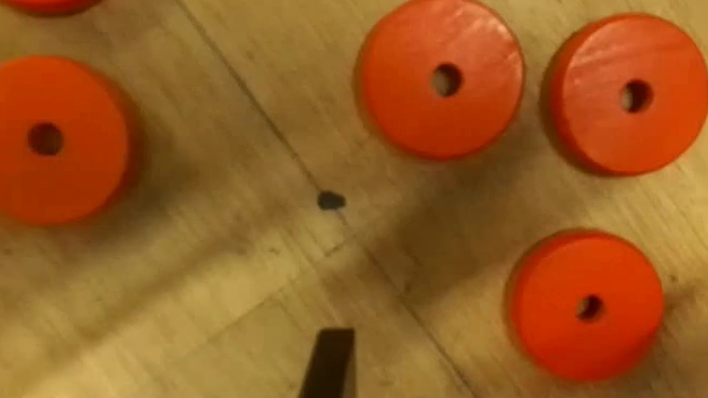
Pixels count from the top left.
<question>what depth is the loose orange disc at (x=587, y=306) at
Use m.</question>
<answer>0.188 meters</answer>
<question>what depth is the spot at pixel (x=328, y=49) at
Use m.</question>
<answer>0.185 meters</answer>
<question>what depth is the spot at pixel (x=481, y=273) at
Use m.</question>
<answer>0.192 meters</answer>
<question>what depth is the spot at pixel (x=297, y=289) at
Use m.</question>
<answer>0.192 meters</answer>
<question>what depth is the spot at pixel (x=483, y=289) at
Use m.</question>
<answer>0.192 meters</answer>
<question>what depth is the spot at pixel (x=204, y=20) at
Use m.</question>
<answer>0.184 meters</answer>
